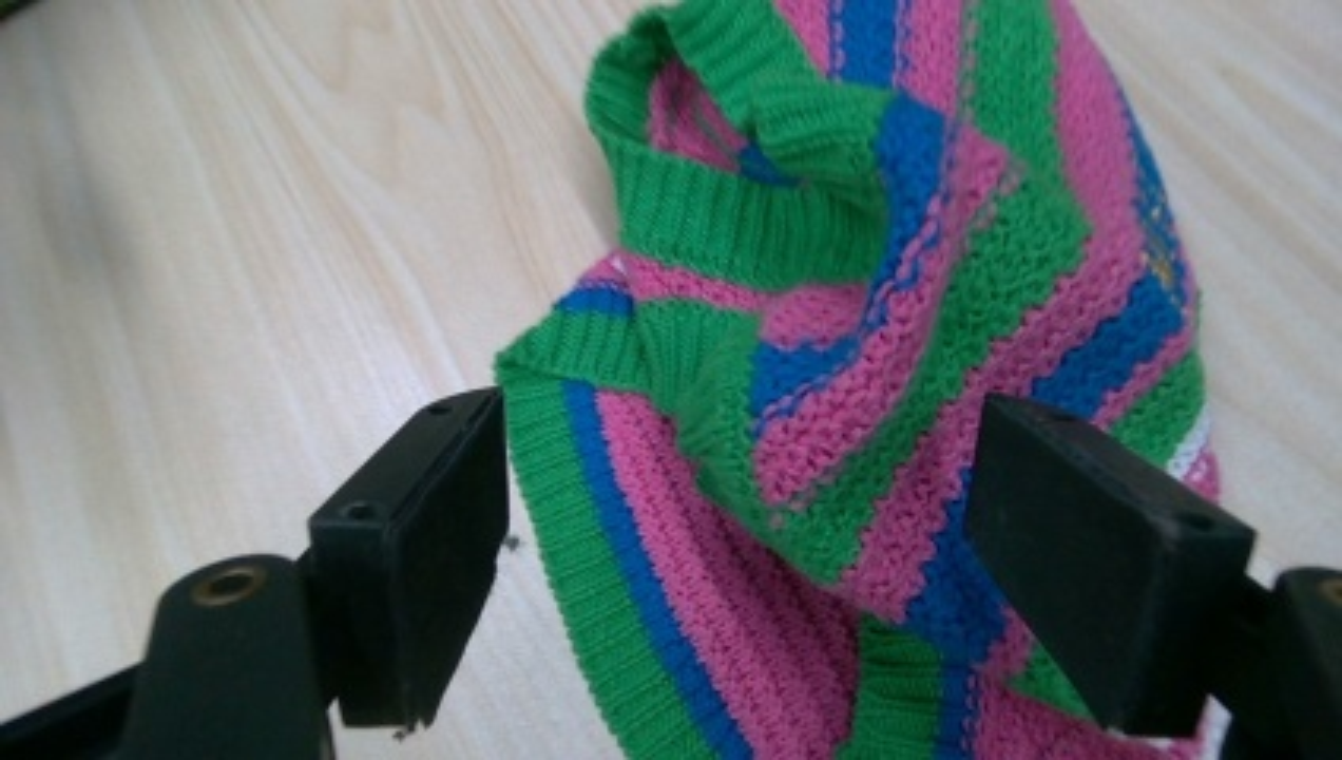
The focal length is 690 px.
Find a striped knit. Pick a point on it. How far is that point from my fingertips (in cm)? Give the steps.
Where the fingertips would meet: at (724, 419), depth ~ 11.2 cm
Striped knit: at (884, 286), depth ~ 9.8 cm
Forward = object depth - fingertip depth = 9.8 - 11.2 = -1.4 cm
Right of the fingertips ~ 2.2 cm
Down from the fingertips ~ -2.0 cm
Straight-line distance = sqrt(forward**2 + right**2 + down**2) = sqrt((-1.4)**2 + 2.2**2 + (-2.0)**2) = 3.3 cm
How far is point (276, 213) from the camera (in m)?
0.198
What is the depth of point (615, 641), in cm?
14.8
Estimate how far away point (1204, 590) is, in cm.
6.2
